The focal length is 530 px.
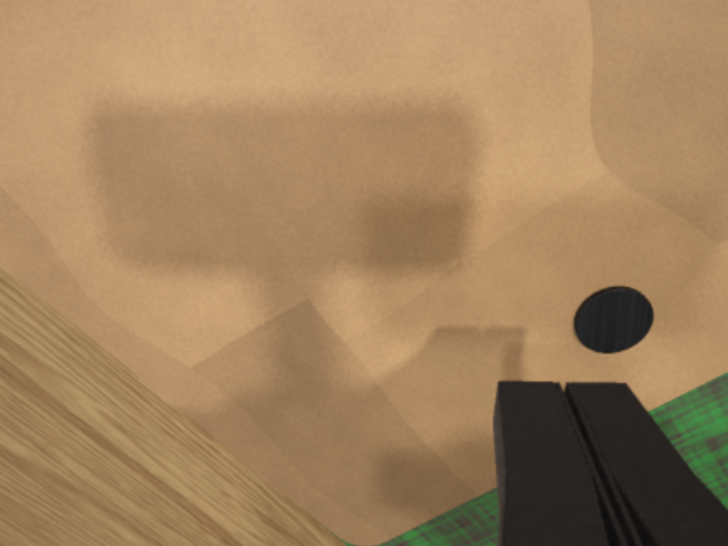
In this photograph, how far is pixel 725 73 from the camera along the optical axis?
10.0 cm

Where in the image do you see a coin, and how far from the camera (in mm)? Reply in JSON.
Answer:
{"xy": [614, 319], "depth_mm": 126}

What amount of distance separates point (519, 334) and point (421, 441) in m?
0.044

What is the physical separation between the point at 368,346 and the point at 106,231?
6.7cm

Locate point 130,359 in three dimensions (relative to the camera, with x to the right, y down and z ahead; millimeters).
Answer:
(-60, 22, 142)

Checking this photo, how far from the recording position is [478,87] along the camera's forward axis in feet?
0.342

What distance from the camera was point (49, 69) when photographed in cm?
10.8

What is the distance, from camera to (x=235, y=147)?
0.371ft

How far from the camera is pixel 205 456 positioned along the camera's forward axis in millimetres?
1120

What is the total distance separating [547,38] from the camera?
9.9 cm

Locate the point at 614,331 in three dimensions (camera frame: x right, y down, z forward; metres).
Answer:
(0.062, 0.014, 0.128)

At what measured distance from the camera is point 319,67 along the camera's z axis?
104 millimetres

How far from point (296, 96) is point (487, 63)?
3.9cm

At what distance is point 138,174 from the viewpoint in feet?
0.384
